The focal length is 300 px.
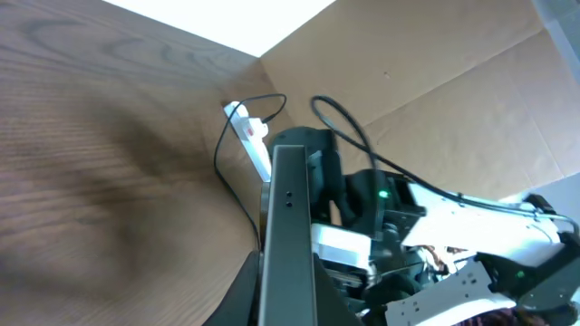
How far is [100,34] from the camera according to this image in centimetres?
46.7

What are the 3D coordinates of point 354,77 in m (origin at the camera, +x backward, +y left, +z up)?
(-1.032, -0.220, 0.302)

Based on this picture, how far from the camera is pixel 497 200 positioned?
946 millimetres

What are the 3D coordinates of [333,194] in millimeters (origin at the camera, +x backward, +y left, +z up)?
(-293, -41, -31)

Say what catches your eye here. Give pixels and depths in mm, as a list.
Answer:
- cardboard wall [435, 82]: 946 mm

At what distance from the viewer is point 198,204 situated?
0.485 m

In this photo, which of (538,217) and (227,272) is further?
(227,272)

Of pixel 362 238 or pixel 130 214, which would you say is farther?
pixel 130 214

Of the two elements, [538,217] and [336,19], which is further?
[336,19]

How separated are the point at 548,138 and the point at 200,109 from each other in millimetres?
990

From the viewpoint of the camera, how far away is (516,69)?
34.11 inches

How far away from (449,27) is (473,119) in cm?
29.5

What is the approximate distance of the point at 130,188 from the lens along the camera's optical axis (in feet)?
1.256

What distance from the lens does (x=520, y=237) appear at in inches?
12.70

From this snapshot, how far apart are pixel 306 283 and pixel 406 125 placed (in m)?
1.021

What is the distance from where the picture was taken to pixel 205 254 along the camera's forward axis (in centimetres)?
44.5

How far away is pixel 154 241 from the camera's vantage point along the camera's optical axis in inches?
14.94
